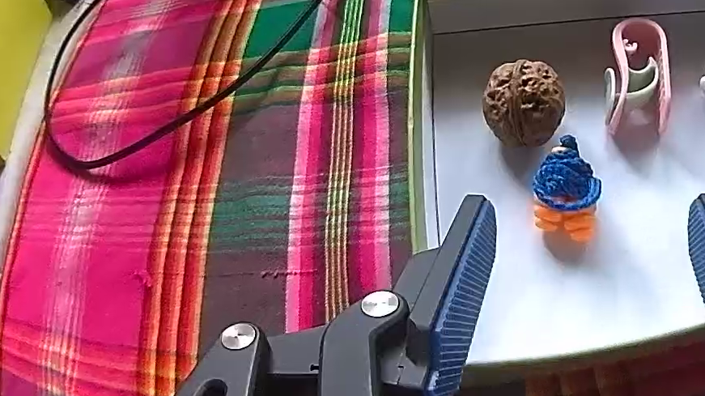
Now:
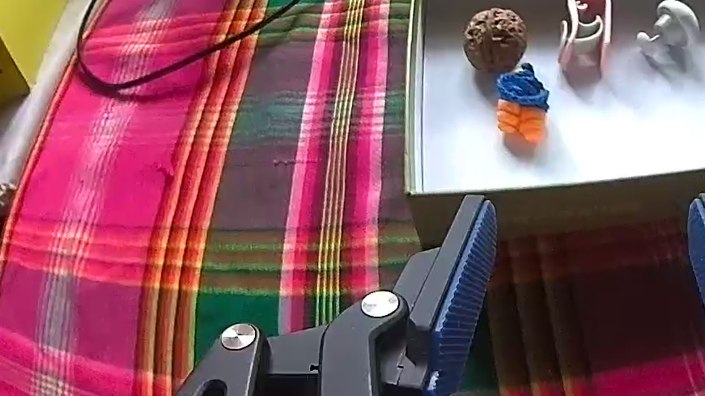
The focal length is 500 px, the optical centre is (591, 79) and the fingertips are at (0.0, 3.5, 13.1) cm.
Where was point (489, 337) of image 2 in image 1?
out of view
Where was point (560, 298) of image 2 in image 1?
out of view
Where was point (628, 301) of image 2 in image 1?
out of view
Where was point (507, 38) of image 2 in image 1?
[540, 104]
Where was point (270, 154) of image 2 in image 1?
[257, 261]
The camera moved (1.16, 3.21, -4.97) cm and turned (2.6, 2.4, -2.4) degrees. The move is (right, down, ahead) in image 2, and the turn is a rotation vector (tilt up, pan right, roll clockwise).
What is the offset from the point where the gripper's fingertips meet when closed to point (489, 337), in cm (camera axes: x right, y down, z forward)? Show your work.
In image 1: out of view, so can't triangulate
Estimated depth ≈ 14.6 cm
Right of the camera ≈ -3.3 cm
Down from the camera ≈ 8.4 cm
Offset = (right, down, depth) − fingertips = (-3.3, 8.4, 14.6) − (0.0, 3.5, 13.1) = (-3.3, 4.9, 1.5) cm
Between the fingers? no
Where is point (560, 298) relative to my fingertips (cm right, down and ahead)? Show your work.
In image 1: out of view, so can't triangulate
Estimated depth ≈ 15.9 cm
Right of the camera ≈ -1.0 cm
Down from the camera ≈ 7.5 cm
Offset = (right, down, depth) − fingertips = (-1.0, 7.5, 15.9) − (0.0, 3.5, 13.1) = (-1.0, 4.0, 2.8) cm
Between the fingers? no
